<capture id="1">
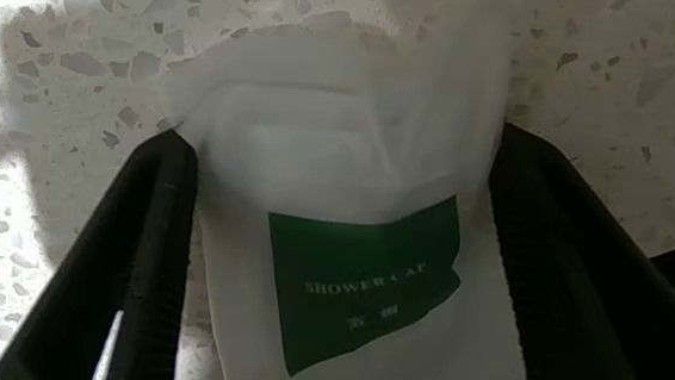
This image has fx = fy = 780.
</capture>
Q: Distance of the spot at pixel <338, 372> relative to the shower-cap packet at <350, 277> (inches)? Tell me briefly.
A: approx 0.7in
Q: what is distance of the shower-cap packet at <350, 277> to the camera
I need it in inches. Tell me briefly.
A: I'd say 4.4in.
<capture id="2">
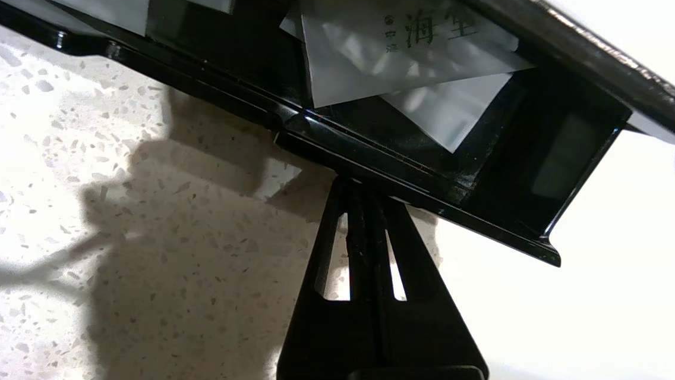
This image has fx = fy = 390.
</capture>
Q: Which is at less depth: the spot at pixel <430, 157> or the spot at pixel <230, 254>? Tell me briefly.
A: The spot at pixel <430, 157>, by the look of it.
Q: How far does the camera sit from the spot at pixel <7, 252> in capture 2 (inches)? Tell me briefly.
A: Looks like 5.6in.
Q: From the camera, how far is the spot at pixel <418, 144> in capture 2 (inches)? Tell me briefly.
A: Roughly 5.1in from the viewpoint.
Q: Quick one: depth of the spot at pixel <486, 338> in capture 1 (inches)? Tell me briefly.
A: Its depth is about 4.9in.
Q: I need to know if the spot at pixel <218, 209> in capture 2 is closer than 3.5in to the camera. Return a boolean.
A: False
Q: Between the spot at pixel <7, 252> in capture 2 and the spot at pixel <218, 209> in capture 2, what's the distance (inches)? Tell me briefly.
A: Close to 3.2in.
